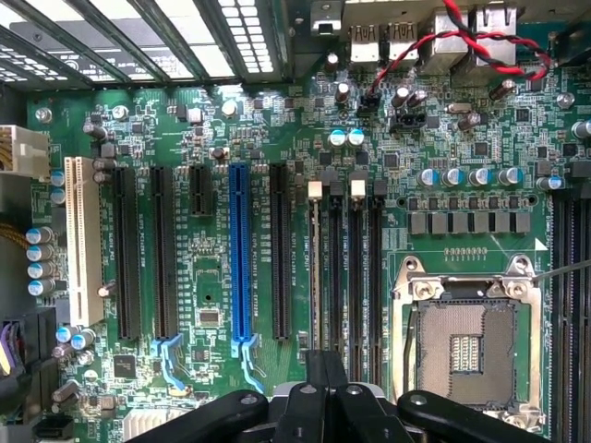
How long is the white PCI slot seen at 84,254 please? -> 8.4 cm
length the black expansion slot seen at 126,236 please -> 8.8 cm
